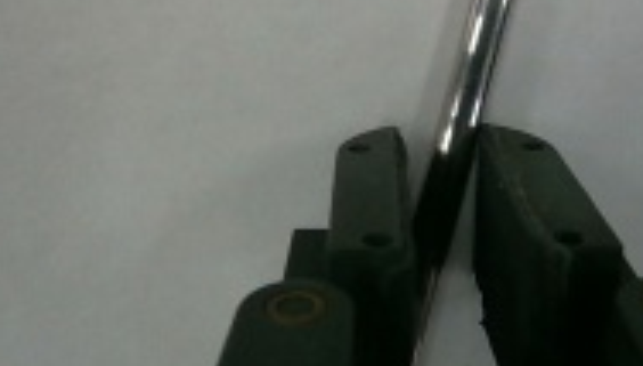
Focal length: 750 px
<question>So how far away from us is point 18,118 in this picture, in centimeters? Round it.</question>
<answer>11 centimeters.</answer>
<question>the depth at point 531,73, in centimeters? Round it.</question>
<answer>11 centimeters.</answer>
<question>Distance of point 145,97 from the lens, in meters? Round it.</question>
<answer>0.11 meters.</answer>
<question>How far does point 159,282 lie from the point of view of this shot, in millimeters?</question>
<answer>116 millimeters.</answer>
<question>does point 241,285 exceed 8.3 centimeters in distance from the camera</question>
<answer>Yep.</answer>
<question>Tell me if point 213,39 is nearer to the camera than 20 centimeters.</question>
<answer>Yep.</answer>
